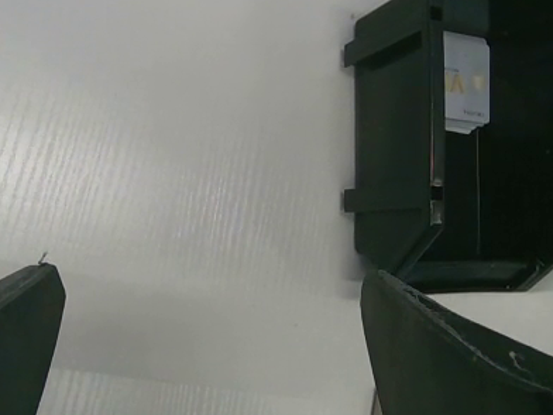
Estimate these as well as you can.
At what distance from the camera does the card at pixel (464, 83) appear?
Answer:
37.2 centimetres
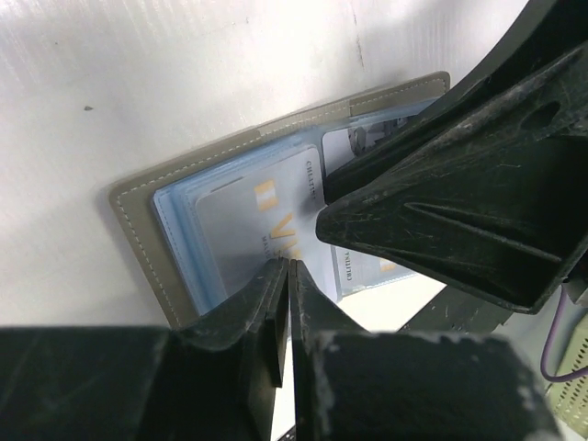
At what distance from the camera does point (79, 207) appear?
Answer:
11.2 centimetres
